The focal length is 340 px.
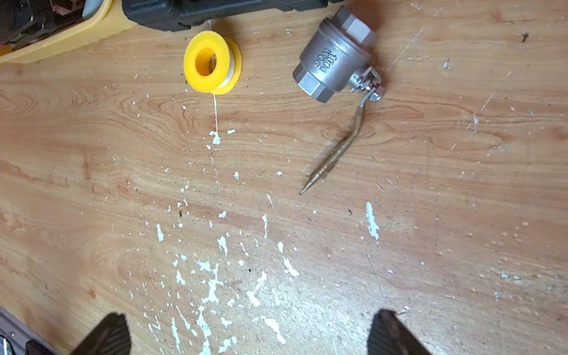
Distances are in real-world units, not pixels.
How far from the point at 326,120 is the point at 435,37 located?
10.2 cm

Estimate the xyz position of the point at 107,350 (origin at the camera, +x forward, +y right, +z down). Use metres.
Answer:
(0.084, -0.044, 0.040)

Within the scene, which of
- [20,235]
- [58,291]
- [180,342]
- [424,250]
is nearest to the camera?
[424,250]

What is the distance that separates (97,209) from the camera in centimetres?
46.5

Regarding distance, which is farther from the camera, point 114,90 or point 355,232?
point 114,90

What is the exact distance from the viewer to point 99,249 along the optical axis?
470 mm

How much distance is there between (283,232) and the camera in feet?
1.090

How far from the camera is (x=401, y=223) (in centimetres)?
28.4

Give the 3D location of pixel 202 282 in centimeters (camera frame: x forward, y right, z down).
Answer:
(38.6, -9.5, 10.9)

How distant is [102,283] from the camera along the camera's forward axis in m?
0.471

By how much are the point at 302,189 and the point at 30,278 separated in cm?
55.2

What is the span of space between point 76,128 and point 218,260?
305mm

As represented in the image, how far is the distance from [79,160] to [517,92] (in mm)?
525

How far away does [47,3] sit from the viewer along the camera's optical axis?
33.9 centimetres

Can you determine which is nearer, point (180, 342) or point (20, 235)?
point (180, 342)

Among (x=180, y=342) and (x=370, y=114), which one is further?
(x=180, y=342)

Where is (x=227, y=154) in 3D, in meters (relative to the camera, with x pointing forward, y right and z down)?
(0.353, -0.062, -0.024)

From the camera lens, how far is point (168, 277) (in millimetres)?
409

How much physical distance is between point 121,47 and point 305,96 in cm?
27.6

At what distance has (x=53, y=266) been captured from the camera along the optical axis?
20.89 inches

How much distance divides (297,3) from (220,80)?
0.100 m

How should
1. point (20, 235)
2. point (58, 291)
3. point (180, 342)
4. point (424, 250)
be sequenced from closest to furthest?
point (424, 250) < point (180, 342) < point (58, 291) < point (20, 235)

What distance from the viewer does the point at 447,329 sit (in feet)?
0.913
